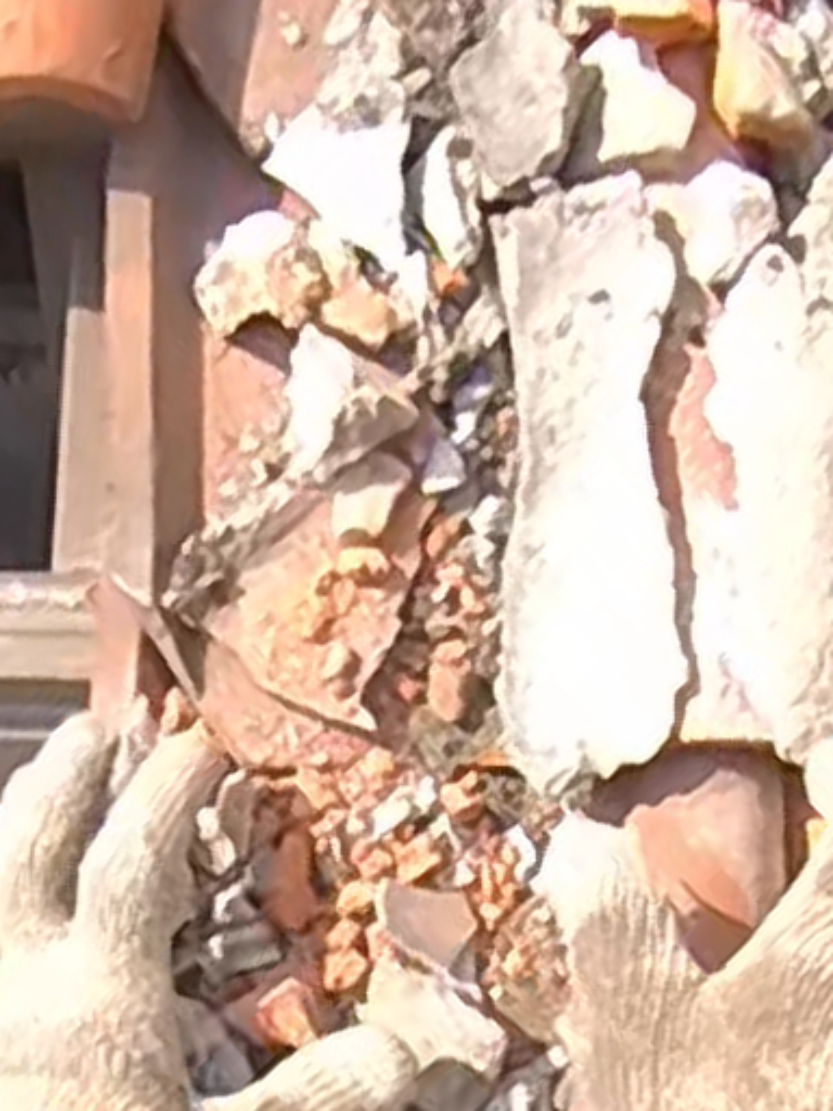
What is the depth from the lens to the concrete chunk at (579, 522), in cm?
51.1
